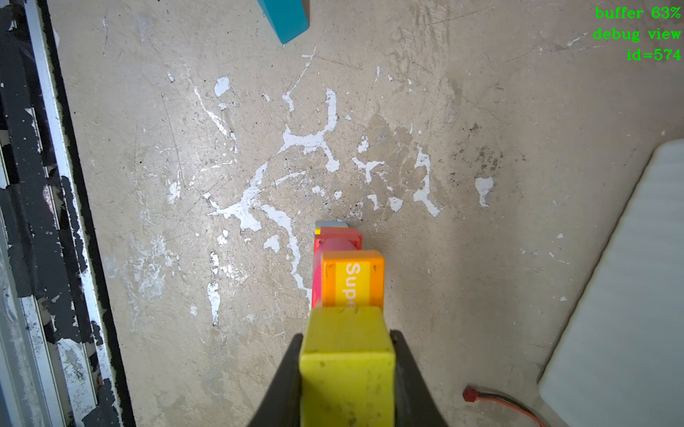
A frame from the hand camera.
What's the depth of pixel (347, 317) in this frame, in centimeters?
9.0 cm
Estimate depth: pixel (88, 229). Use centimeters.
21.6 cm
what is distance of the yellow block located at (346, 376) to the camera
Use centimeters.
7.2 cm
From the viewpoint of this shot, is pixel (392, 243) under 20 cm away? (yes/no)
No
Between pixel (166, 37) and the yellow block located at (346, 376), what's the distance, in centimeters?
27.6 cm
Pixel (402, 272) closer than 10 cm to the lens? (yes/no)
No
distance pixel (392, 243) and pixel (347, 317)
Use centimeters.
16.8 cm
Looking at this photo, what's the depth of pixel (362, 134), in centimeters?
23.5 cm
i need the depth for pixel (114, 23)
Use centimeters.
20.1 cm
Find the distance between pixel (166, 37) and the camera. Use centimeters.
20.7 cm
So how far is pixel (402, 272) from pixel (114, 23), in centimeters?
33.3 cm
